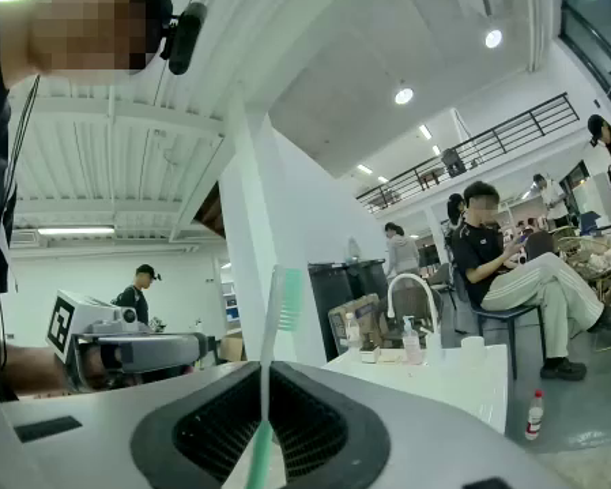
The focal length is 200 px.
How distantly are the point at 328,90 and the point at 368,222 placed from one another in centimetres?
320.5

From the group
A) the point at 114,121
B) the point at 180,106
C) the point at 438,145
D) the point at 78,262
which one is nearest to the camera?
the point at 114,121

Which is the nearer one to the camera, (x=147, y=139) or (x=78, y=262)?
(x=147, y=139)

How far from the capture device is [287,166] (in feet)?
9.814

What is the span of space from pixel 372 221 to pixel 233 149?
3.427 meters

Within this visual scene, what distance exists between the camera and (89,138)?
1222 mm

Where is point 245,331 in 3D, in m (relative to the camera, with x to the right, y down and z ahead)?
(-0.564, 0.848, 1.825)

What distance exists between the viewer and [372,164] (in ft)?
22.083

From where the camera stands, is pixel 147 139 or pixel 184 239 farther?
pixel 184 239

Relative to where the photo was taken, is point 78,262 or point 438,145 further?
point 438,145

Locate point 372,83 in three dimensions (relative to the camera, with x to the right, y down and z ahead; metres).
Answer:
(1.707, -3.798, 4.307)

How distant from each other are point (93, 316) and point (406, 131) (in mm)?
7715

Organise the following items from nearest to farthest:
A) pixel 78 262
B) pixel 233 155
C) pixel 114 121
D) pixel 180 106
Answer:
pixel 114 121
pixel 180 106
pixel 233 155
pixel 78 262

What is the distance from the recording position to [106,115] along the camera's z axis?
0.998m

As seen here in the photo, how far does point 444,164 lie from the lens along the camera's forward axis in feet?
17.586

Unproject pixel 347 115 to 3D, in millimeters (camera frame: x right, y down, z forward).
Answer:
(1213, -3437, 5156)

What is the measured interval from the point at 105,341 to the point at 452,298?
4305 mm

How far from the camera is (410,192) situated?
6021 millimetres

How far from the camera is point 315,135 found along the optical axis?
565.2 centimetres

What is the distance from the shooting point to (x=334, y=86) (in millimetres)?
4265

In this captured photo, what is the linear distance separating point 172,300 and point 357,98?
247.61 inches

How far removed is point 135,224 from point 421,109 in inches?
298.26

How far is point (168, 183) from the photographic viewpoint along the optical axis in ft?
7.702
